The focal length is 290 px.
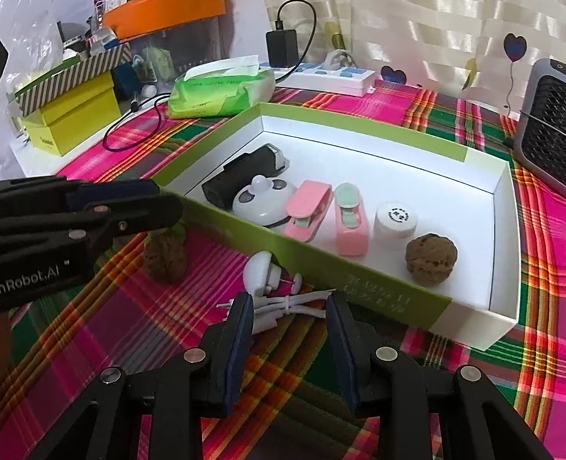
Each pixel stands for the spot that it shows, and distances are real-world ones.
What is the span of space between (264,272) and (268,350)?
40 millimetres

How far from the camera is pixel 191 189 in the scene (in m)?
0.233

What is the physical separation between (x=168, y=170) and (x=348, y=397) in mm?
194

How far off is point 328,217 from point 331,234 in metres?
0.017

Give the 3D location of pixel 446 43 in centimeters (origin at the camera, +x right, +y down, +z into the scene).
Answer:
(25.1, -28.9, 31.6)

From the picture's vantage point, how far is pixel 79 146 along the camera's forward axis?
379 millimetres

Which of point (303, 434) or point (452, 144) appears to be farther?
point (452, 144)

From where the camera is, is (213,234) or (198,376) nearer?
(198,376)

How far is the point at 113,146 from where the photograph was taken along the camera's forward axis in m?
0.337

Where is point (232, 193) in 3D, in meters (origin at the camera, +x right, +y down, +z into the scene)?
(-0.036, -0.026, 0.204)

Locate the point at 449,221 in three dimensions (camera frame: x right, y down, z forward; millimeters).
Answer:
(121, -6, 182)

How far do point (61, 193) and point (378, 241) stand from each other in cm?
19.7

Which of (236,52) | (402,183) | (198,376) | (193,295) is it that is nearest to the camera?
(198,376)

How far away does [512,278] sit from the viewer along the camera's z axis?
113 millimetres

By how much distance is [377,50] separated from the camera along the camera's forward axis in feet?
1.283

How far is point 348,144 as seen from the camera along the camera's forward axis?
0.249 meters

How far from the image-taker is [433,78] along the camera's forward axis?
14.86 inches

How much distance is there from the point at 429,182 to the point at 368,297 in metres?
0.132

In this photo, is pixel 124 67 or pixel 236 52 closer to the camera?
pixel 124 67

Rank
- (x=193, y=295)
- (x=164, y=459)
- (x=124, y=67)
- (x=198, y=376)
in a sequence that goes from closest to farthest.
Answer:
(x=164, y=459)
(x=198, y=376)
(x=193, y=295)
(x=124, y=67)

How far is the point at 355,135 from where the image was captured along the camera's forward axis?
240 millimetres

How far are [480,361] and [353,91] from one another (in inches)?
14.59

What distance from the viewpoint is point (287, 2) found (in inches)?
14.15
